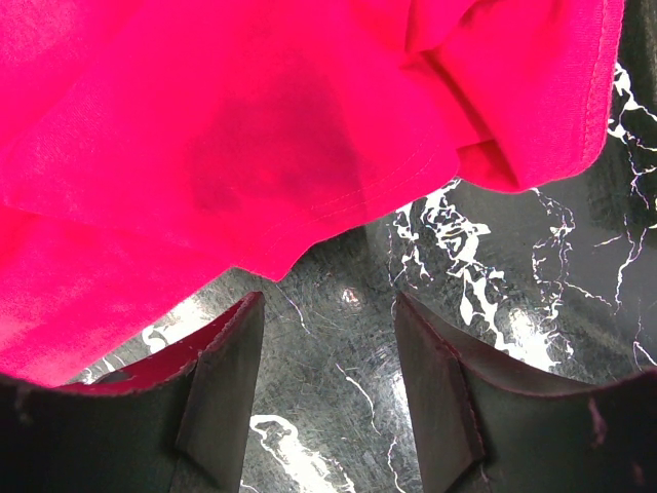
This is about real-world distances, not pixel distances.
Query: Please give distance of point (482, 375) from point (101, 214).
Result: 5.0 inches
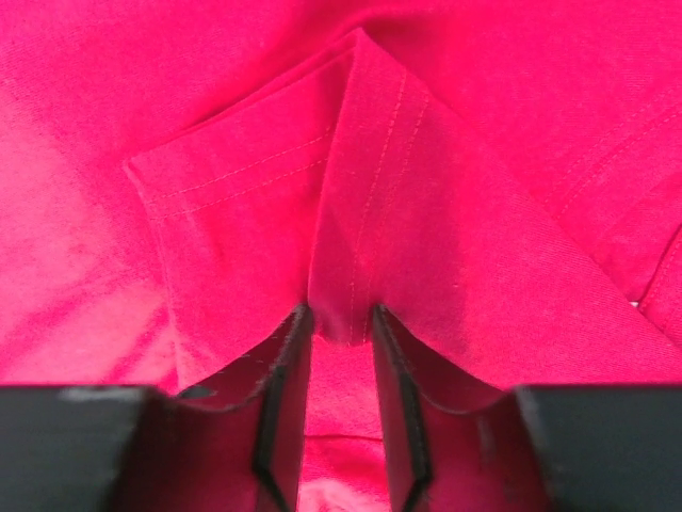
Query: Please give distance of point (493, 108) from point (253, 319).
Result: 4.3 inches
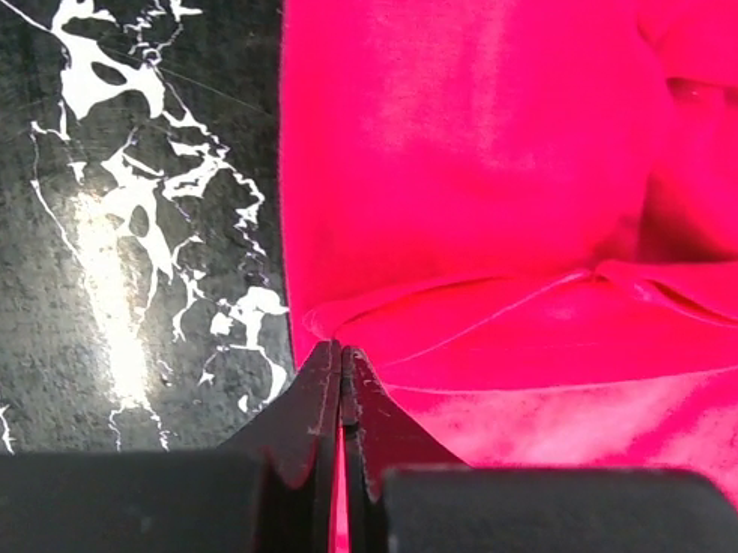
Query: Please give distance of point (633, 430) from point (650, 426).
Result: 0.2 inches
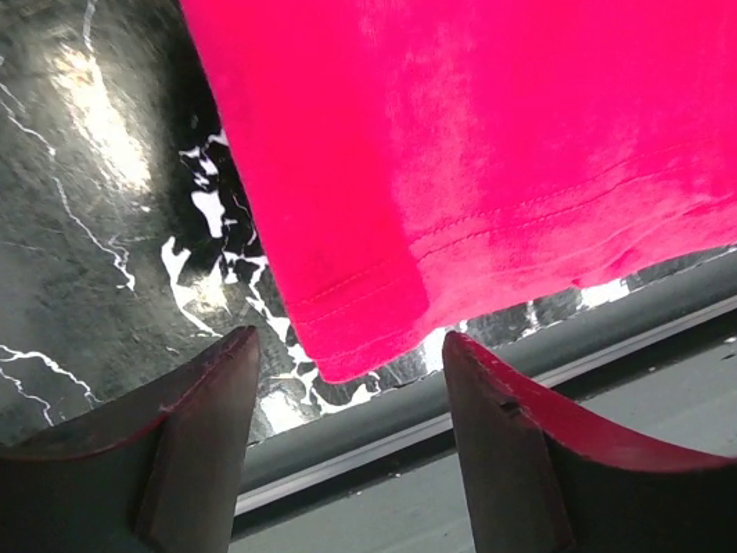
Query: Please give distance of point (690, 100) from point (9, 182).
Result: 7.5 inches
